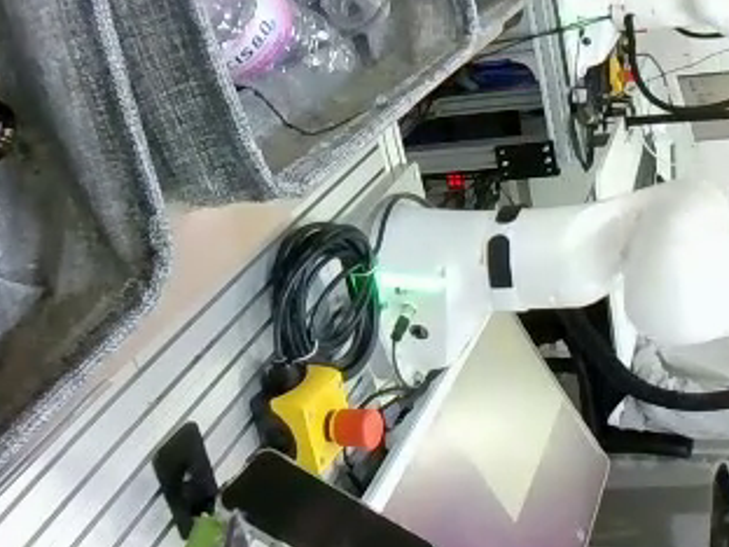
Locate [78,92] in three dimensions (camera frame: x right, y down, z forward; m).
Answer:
(-0.111, -0.069, 0.310)

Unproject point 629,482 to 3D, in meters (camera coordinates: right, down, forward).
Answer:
(1.164, 0.928, 3.540)

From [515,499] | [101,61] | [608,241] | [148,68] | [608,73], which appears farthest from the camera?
[608,73]

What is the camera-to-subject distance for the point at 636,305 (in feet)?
2.624

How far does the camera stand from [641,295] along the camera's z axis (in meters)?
0.786

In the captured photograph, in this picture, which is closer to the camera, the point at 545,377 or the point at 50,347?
the point at 50,347

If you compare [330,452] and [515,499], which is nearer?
[330,452]

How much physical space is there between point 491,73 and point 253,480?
75.99 inches

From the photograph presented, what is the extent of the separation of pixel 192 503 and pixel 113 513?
0.089m

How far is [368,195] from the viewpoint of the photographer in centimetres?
95.3

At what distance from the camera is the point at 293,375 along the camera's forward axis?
0.774m

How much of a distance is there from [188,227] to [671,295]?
1.590 ft

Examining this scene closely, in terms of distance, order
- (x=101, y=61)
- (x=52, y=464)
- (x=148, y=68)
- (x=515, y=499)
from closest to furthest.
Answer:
(x=101, y=61)
(x=148, y=68)
(x=52, y=464)
(x=515, y=499)

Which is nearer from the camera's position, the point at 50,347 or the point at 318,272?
the point at 50,347

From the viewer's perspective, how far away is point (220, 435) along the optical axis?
0.715 meters

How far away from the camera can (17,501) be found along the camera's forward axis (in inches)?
20.21

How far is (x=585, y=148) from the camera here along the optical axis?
2.010 meters

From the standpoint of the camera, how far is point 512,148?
2052 millimetres

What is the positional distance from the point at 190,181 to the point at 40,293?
0.266ft

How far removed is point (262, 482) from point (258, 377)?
0.145 m

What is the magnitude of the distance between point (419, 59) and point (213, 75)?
9.96 inches

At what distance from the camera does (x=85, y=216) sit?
335 mm

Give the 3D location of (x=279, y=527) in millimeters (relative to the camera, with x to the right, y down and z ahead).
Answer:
(-65, 187, 606)
